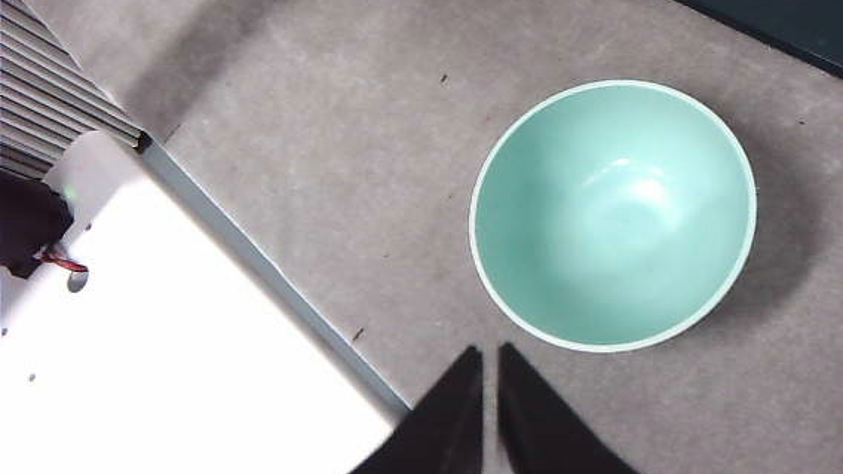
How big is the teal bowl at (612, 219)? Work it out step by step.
Physical size ~ 12.2 cm
Edge pixels: (469, 216), (754, 216)
Size in the image = 754 - 469 = 285 px
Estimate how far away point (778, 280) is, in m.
0.30
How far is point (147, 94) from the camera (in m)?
0.50
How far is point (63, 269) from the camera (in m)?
0.47
